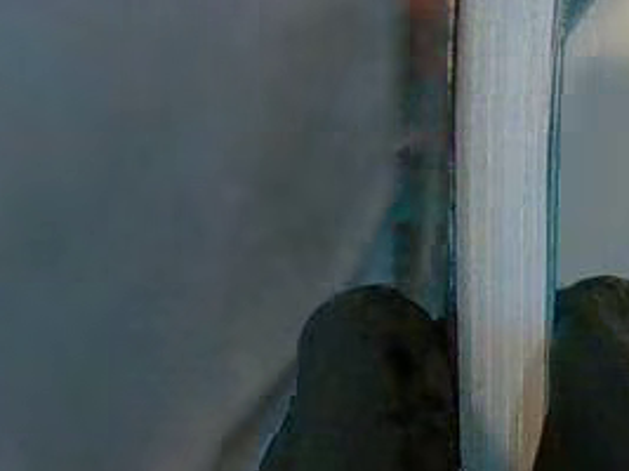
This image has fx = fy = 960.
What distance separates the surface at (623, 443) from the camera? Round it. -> Roughly 6 centimetres.
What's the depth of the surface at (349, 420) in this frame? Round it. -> It's about 7 centimetres away.
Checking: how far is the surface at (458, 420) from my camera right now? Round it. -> I'd say 7 centimetres.
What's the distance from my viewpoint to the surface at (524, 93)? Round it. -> 7 centimetres, roughly.
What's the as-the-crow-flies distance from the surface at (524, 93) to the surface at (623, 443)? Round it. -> I get 3 centimetres.
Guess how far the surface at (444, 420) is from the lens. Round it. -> Around 7 centimetres.
